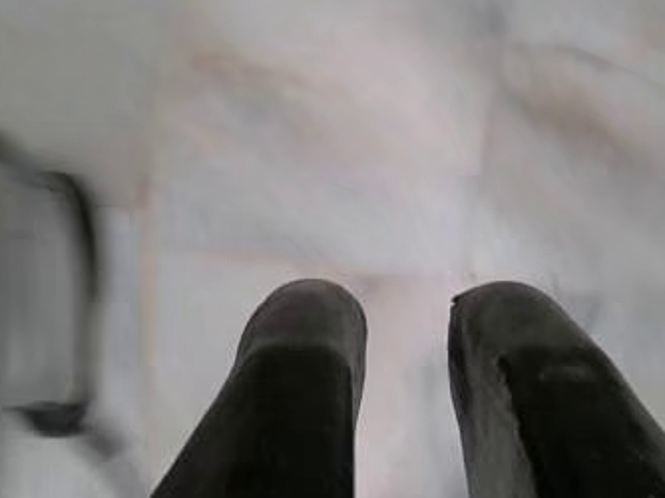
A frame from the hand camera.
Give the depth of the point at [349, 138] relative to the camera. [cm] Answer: 67.7 centimetres
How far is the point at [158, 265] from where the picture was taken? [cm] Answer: 63.5 centimetres
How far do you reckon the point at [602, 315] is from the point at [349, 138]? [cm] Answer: 30.6 centimetres
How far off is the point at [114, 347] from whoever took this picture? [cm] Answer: 62.9 centimetres
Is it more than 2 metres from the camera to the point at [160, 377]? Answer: no
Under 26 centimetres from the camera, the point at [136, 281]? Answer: no
